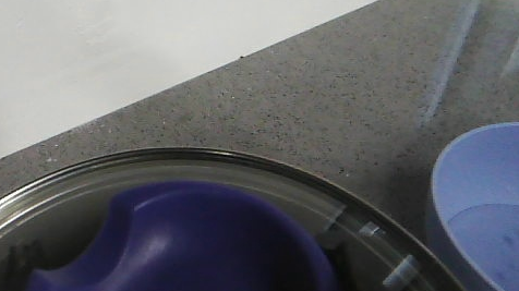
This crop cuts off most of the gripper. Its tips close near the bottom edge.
Where does the bowl @ (479, 210) sit laterally compared with the fingertips? Answer in mm.
Answer: right by 191
Would a 500 mm advance of the TCP along its approach vector fall short of the bowl @ (479, 210)? Reply YES or NO.
Answer: NO
